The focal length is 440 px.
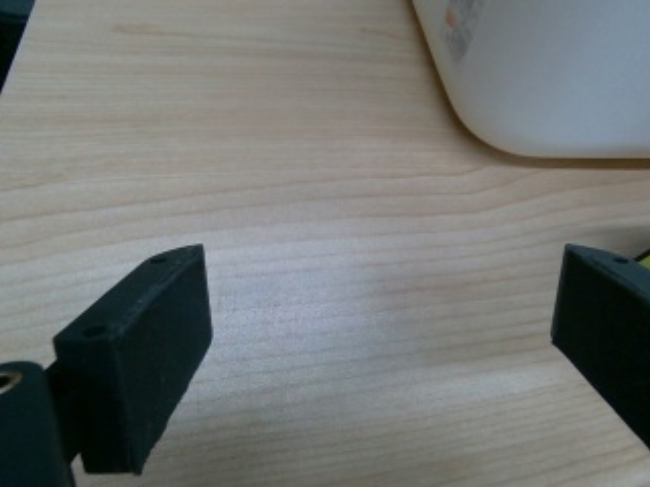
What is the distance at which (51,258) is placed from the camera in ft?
0.450

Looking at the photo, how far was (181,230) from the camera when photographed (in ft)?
0.484

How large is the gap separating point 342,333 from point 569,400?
2.76 inches

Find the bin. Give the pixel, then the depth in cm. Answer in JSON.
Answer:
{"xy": [610, 78], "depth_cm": 13.5}

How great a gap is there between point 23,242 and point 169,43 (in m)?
0.111

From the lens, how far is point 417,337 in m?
0.134

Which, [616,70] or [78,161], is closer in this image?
[616,70]

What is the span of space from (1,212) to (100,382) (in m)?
0.111

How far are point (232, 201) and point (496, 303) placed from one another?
96 mm

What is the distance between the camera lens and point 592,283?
0.268 ft

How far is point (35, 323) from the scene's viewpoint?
0.413 ft

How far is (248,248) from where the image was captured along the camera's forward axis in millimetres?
146

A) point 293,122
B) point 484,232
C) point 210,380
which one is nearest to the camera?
point 210,380

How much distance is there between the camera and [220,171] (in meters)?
0.163

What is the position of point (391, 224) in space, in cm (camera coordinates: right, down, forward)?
(2.4, -0.7, 15.6)

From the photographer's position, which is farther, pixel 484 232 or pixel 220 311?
pixel 484 232

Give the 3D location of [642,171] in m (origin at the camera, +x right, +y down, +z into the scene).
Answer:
(0.135, -0.031, 0.182)

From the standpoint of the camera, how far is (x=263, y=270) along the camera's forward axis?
14.2 centimetres
